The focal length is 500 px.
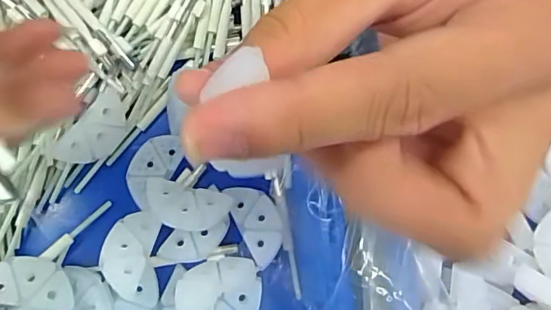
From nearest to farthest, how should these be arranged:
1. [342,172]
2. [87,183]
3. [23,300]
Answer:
[342,172]
[23,300]
[87,183]

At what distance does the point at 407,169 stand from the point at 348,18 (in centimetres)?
4.1

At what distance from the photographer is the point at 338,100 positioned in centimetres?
10.3

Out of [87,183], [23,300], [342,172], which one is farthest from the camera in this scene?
[87,183]

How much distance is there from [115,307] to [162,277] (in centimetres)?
2.3

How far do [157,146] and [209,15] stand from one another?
0.068 m

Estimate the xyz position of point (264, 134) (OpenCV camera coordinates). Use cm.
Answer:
(-0.2, -0.4, 9.9)

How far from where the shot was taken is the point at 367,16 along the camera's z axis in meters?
0.128

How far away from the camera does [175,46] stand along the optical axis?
9.13 inches

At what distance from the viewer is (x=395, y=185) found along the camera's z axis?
0.123m

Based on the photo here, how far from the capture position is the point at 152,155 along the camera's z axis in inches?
9.19

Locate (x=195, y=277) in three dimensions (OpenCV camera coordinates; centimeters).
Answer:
(-3.6, 5.4, 22.0)

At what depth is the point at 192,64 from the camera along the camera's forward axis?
0.783 feet

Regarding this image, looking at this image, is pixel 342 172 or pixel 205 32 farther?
pixel 205 32

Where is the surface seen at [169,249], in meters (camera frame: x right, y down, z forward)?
(-0.048, 0.042, 0.225)

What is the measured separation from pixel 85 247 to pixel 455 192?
17.2 centimetres

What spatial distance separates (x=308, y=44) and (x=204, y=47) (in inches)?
4.92

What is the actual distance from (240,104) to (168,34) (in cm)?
14.7

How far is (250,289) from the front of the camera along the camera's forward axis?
0.222 m

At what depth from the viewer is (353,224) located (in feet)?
0.680

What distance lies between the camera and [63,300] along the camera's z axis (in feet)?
0.689

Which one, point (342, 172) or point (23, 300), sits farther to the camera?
point (23, 300)
